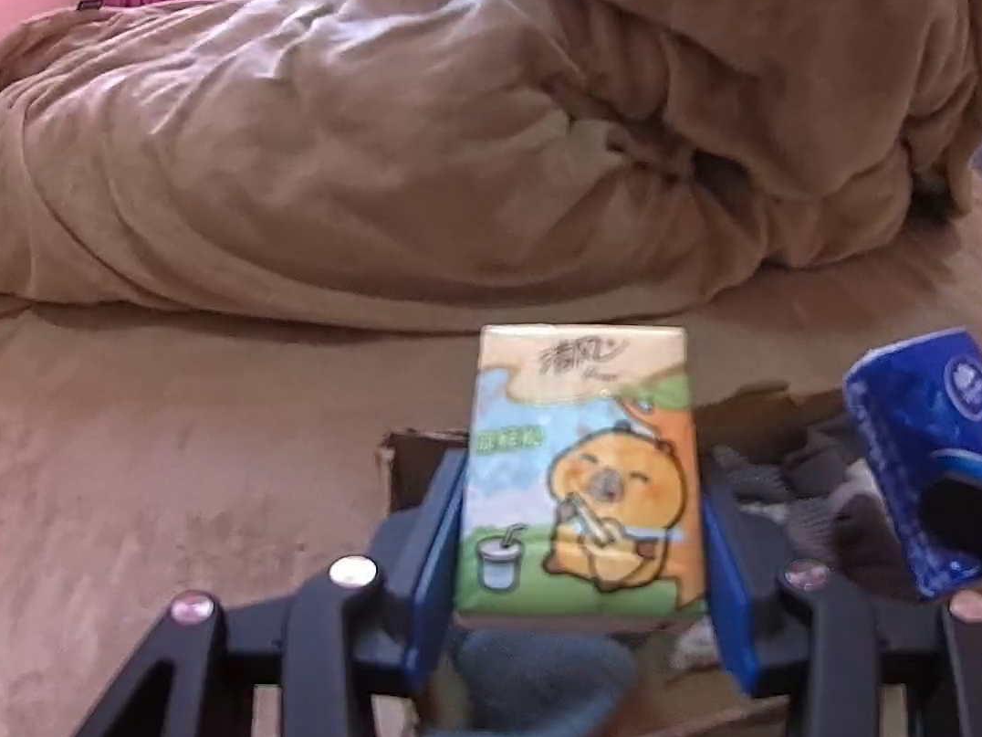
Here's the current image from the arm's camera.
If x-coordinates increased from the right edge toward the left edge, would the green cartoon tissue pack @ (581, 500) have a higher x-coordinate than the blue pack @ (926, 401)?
yes
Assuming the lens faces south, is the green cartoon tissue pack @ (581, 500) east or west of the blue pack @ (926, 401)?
east
